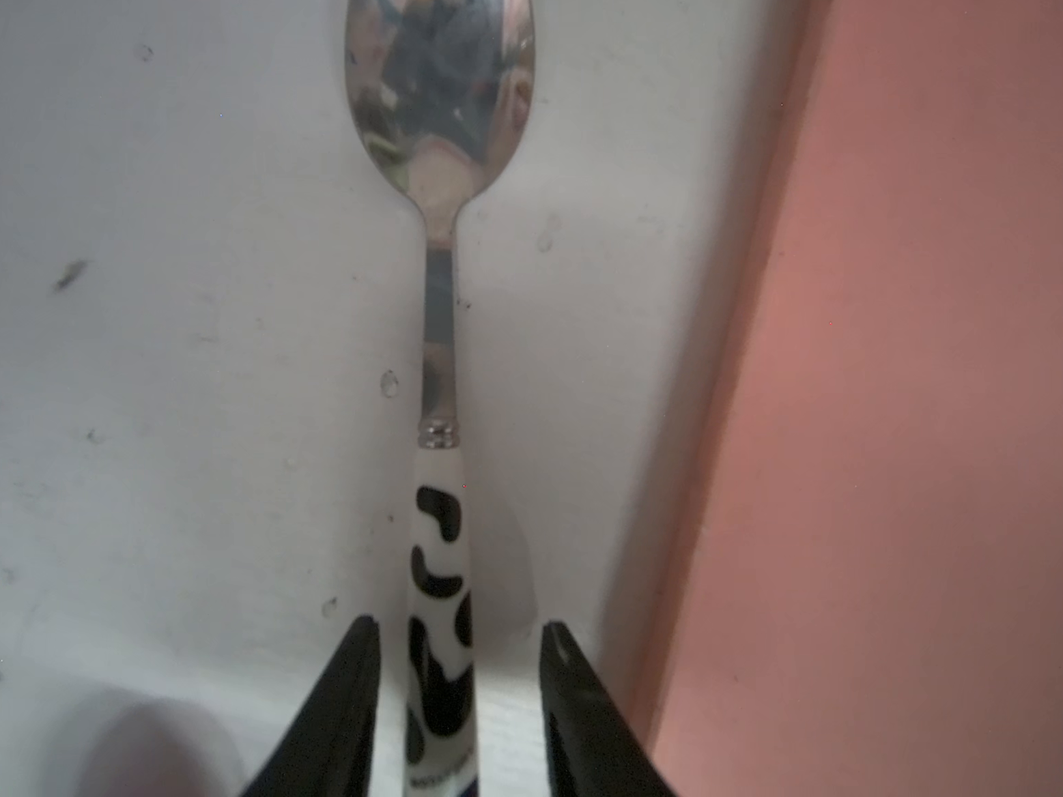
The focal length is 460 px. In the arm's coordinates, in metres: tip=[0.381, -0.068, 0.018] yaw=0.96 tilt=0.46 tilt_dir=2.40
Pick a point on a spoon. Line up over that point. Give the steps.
Spoon: pixel (437, 36)
Spot straight below the gripper: (464, 638)
Error right in the image ≈ -0.005 m
Error up in the image ≈ 0.115 m
Image right, in the arm's axes = (cos(yaw), sin(yaw)) = (cos(0.96), sin(0.96)) = (0.574, 0.819)
Image up, in the arm's axes = (-sin(yaw), cos(yaw)) = (-0.819, 0.574)
Move = error right × image right + error up × image up = -0.005 × (0.574, 0.819) + 0.115 × (-0.819, 0.574) = (-0.097, 0.062) m
Goal = tip + move = (0.381, -0.068) + (-0.097, 0.062) = (0.284, -0.006) m
Length of the move = √((-0.097)² + 0.062²) = 0.115 m
Lined up to begin with (within 0.02 m)? 0.115 ≥ 0.02, so no
